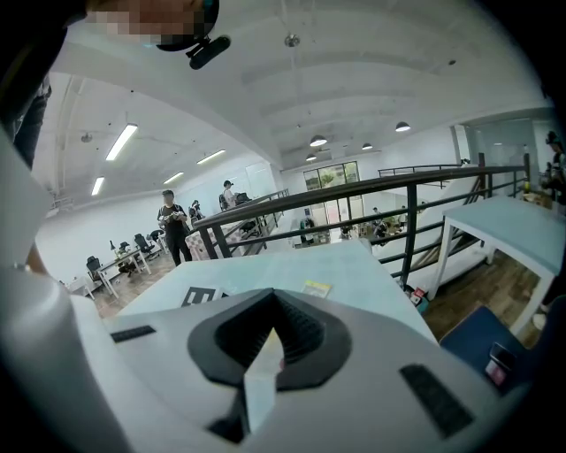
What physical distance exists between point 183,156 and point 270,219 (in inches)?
157.56

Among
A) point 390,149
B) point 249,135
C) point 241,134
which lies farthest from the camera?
point 390,149

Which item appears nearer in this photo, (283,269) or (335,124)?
(283,269)

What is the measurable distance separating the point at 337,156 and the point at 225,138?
15.244ft

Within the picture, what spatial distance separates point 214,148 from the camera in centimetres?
416.9

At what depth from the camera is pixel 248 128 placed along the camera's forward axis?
218.9 centimetres

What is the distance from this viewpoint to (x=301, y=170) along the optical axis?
18.146 ft

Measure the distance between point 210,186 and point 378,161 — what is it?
24.023 feet

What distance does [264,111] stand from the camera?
304.0cm

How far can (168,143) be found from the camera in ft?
9.497

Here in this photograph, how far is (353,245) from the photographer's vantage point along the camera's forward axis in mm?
557

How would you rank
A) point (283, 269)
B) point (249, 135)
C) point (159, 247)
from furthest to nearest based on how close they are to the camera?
point (159, 247)
point (249, 135)
point (283, 269)

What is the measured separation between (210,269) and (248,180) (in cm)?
452.7

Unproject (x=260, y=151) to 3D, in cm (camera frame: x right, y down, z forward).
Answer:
(-39.5, -183.9, 305.0)

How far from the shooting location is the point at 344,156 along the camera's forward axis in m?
5.255

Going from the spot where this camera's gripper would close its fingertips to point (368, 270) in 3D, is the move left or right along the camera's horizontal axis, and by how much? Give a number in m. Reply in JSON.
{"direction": "right", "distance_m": 0.313}

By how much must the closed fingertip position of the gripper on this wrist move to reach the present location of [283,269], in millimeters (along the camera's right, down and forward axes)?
(36, 128, 434)

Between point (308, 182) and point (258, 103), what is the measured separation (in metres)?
3.662

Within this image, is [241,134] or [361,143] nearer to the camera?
[241,134]

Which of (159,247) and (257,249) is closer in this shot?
(257,249)

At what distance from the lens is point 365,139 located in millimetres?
4553

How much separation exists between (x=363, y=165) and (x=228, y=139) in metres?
5.632

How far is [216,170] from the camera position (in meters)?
4.773

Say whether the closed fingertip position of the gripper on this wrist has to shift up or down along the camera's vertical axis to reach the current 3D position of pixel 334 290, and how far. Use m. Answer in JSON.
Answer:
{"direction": "down", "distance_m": 0.138}

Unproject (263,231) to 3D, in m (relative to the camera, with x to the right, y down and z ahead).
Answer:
(-0.222, 0.095, 2.360)

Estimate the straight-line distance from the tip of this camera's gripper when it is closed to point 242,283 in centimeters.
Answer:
46.2

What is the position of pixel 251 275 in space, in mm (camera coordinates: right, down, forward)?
(-108, 215, 555)
